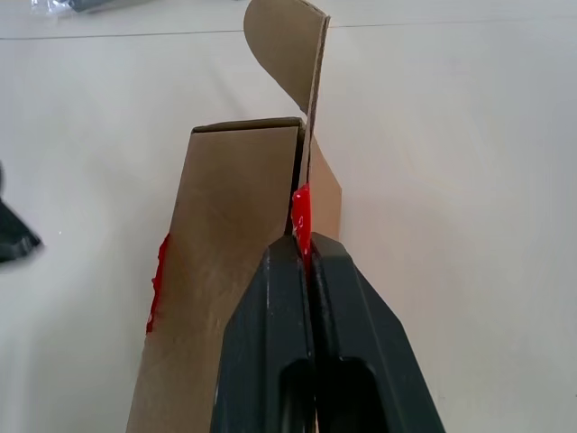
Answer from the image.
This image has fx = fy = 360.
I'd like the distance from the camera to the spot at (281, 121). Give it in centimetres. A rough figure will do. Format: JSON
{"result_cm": 14}

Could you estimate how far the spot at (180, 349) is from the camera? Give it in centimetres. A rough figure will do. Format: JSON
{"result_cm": 12}

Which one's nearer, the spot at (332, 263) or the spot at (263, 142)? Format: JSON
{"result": "spot at (332, 263)"}

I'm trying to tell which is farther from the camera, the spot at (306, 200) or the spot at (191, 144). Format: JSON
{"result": "spot at (191, 144)"}

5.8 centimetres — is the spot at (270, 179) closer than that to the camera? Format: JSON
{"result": false}

